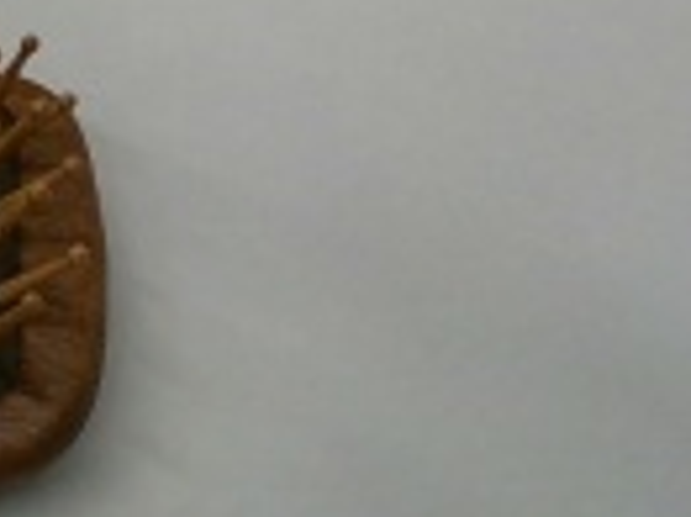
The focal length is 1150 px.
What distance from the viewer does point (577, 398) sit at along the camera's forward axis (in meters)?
0.186

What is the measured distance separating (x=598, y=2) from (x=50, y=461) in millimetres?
161

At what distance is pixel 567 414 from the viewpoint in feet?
0.603

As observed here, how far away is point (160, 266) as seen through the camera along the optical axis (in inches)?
7.62

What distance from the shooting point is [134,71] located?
224mm

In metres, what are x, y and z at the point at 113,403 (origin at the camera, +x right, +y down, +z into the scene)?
(-0.036, 0.022, 0.175)

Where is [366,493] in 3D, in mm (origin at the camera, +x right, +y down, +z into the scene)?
(2, 34, 171)

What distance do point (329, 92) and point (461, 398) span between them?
0.237ft

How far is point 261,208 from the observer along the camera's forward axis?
204mm

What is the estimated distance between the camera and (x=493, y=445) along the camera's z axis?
17.9 centimetres

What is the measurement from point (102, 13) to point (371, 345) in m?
0.098

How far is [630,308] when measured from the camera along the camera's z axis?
199mm

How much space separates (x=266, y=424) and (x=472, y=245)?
0.170ft

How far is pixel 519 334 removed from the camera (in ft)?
0.633

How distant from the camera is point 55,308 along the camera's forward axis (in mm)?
165

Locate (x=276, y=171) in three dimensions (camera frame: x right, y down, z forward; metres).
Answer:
(-0.013, -0.016, 0.211)

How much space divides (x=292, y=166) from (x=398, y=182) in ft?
0.064

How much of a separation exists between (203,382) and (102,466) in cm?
2.1
